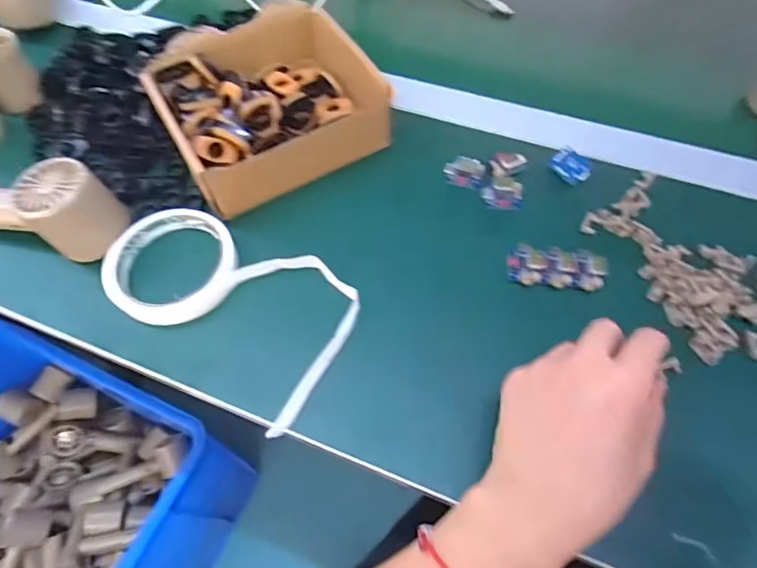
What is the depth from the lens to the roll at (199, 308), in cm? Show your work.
Opposite edges: (134, 222), (318, 382)
Real size across the line of sight: about 18.0 cm
Size in the image = sqrt((318 - 134)^2 + (382 - 222)^2) = 244 px
Focal length: about 480 px
Depth = focal length * real size / size in the image = 480 * 18.0 / 244 = 35.4 cm
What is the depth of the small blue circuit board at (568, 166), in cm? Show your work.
Opposite edges: (554, 154), (587, 179)
Real size across the line of sight: about 3.4 cm
Size in the image = sqrt((587 - 554)^2 + (179 - 154)^2) = 41 px
Depth = focal length * real size / size in the image = 480 * 3.4 / 41 = 39.8 cm
